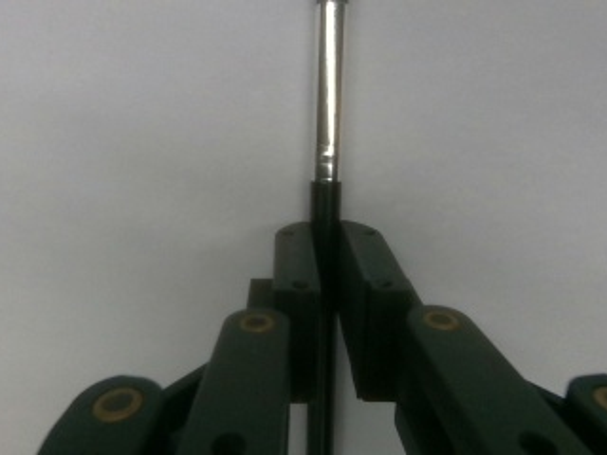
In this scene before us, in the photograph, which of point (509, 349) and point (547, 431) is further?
point (509, 349)

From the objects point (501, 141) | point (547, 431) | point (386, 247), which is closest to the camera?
point (547, 431)

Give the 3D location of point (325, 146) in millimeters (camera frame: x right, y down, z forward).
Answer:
(5, -20, 103)

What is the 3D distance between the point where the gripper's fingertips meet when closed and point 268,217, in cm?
1.7

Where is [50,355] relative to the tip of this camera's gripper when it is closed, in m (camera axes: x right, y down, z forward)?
(-0.076, 0.030, 0.000)

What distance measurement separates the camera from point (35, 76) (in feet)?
0.323

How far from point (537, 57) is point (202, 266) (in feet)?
0.323

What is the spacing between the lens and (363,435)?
0.112 metres

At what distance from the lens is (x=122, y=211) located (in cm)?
10.6

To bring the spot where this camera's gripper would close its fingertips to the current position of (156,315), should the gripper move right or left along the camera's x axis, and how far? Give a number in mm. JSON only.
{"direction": "left", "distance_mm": 45}

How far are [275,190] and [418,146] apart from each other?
0.037 metres

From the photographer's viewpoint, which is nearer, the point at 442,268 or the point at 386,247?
the point at 386,247

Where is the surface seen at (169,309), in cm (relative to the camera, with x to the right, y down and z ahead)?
(-3.7, 2.2, 11.1)

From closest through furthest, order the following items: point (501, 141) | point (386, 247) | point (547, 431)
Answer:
point (547, 431), point (386, 247), point (501, 141)

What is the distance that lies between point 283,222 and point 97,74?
0.192 feet

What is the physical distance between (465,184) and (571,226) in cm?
3.1

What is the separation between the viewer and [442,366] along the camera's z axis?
0.054 metres

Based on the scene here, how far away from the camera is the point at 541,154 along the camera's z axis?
106mm

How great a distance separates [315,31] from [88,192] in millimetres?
70

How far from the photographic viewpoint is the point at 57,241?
107 millimetres

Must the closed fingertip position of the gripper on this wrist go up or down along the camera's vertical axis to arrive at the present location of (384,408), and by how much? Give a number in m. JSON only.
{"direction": "down", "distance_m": 0.043}

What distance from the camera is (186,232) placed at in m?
0.107

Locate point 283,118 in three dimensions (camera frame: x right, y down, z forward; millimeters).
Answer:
(-5, -27, 102)

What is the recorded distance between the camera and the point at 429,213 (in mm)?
108

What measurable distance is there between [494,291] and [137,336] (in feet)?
0.322

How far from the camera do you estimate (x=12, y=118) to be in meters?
0.100

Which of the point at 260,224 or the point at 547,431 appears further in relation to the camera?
the point at 260,224
